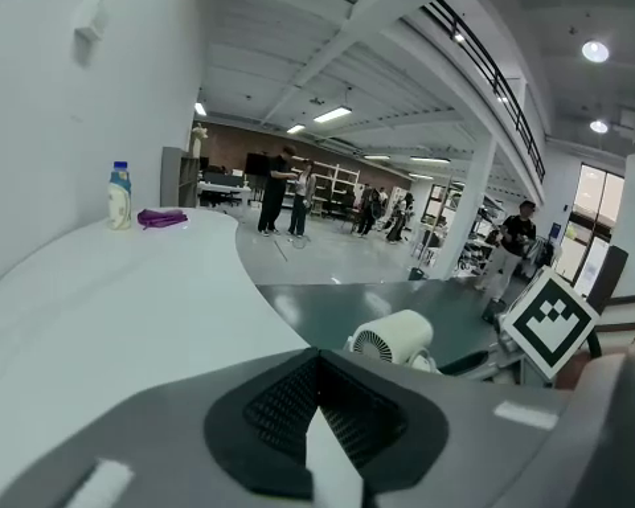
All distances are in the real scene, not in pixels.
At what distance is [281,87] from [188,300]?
4.120 m

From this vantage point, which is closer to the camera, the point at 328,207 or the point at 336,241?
the point at 336,241

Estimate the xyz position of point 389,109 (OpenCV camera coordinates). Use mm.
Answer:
(1326, -2650, 3056)

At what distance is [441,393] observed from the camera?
0.058 meters

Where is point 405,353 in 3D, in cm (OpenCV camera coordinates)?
(10.4, 11.8, 21.0)

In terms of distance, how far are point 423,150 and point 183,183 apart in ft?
17.426

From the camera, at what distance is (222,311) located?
11.96 inches

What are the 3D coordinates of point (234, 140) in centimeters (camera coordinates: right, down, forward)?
(-222.5, -306.0, 471.8)

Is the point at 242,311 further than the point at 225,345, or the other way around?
the point at 242,311

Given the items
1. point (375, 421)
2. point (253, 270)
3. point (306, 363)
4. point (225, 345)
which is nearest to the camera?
point (375, 421)

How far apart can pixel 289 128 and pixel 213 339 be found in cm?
582.3

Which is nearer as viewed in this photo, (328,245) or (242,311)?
(242,311)

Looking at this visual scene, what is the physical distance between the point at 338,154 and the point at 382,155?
120.1 centimetres

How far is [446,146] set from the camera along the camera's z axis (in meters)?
3.822

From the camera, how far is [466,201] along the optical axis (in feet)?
8.528

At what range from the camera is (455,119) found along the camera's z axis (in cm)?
234.1

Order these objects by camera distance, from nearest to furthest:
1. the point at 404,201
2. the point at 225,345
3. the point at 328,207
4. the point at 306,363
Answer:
the point at 306,363 → the point at 225,345 → the point at 404,201 → the point at 328,207

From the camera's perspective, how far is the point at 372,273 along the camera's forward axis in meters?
3.278

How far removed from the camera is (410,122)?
304.2cm

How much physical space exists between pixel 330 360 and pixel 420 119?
4080 millimetres

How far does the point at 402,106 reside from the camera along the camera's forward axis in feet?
9.167

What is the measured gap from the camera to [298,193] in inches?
157.74

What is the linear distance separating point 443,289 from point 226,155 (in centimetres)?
584.3
